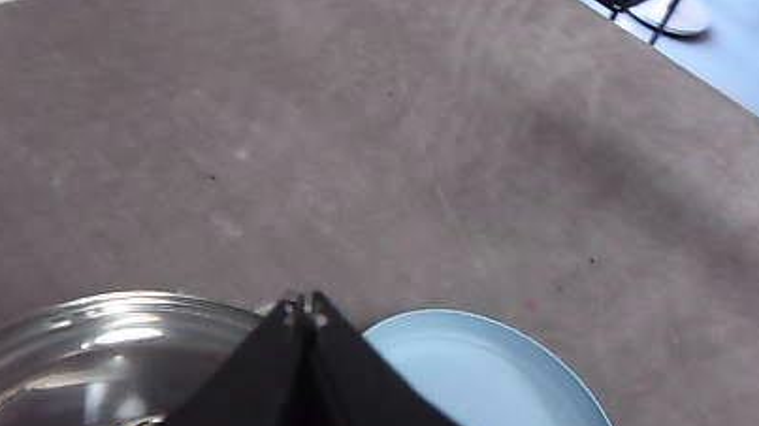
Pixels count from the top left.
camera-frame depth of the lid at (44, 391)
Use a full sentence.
The lid at (44, 391) lies at roughly 40.7 cm from the camera.

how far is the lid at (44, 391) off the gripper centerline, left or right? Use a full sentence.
The side offset from the fingertips to the lid at (44, 391) works out to 12.3 cm left.

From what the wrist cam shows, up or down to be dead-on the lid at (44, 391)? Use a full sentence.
To point straight at the lid at (44, 391), the robot's hand shifts in its camera picture down.

